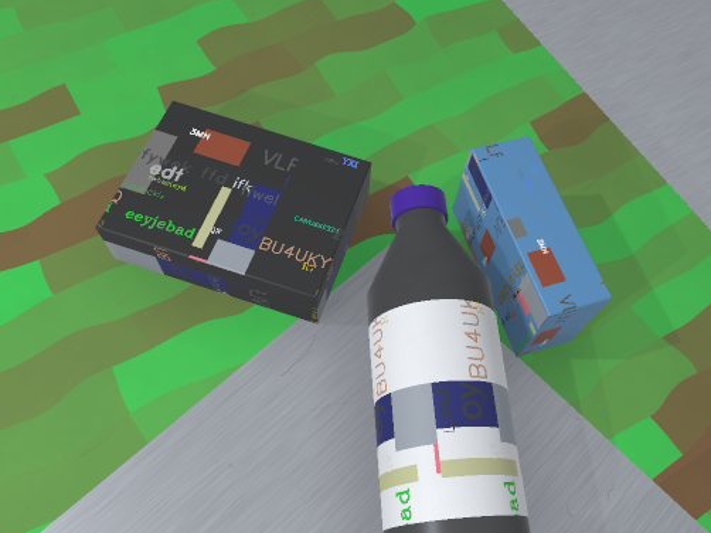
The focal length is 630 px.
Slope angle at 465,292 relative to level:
22 deg
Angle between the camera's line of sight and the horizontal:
62 deg
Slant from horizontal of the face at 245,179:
0 deg
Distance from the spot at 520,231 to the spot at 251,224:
134 mm
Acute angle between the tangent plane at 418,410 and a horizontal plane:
29 deg
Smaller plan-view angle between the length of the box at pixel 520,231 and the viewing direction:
21 deg
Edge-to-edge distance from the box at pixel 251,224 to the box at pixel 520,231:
50 mm
